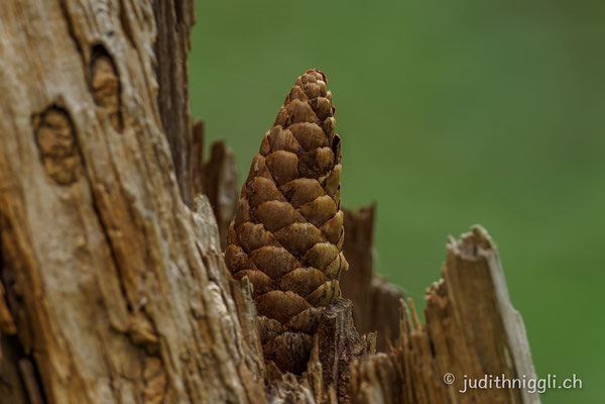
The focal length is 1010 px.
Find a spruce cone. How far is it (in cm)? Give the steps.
Pixel: (291, 224)
Opposite edges: (282, 370), (310, 70)
Apparent span = sqrt((310 - 282)^2 + (370 - 70)^2) = 301 px
Real span: about 10.3 cm
Depth = focal length * real span / apparent span = 1010 * 10.3 / 301 = 34.6 cm
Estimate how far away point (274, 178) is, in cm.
34.7
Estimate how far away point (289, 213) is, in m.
0.343
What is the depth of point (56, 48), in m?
0.300
